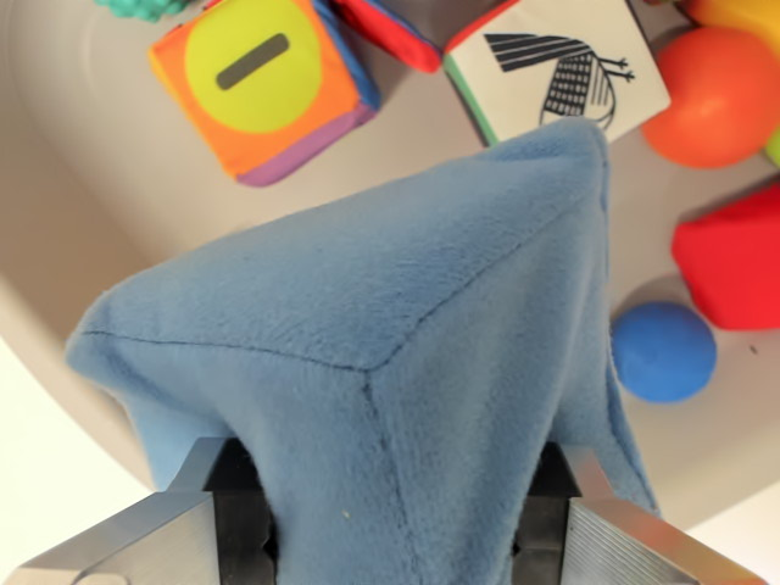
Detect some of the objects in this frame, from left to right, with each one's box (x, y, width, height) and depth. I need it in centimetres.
1. white fabric bird cube: [445, 0, 225, 145]; 28.7 cm
2. blue ball: [612, 302, 105, 100]; 35.8 cm
3. orange ball: [642, 27, 138, 141]; 30.3 cm
4. red block: [673, 184, 107, 146]; 36.0 cm

